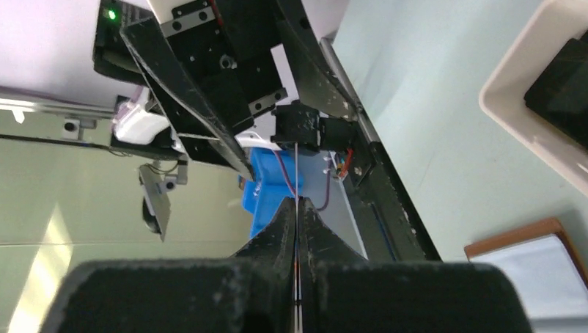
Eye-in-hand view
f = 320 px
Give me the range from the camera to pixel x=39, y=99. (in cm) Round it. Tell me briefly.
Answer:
The camera sees pixel x=39, y=99 at a depth of 76 centimeters.
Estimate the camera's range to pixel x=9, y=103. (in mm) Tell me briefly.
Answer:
The range from the camera to pixel x=9, y=103 is 742 millimeters.
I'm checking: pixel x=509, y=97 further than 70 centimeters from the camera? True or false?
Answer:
False
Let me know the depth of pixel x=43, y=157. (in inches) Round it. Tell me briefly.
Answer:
From the lens, pixel x=43, y=157 is about 50 inches away.
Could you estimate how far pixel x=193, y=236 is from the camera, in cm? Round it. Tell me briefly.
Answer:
The z-distance from the camera to pixel x=193, y=236 is 170 centimeters.
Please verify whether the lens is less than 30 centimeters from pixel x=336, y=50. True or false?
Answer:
False
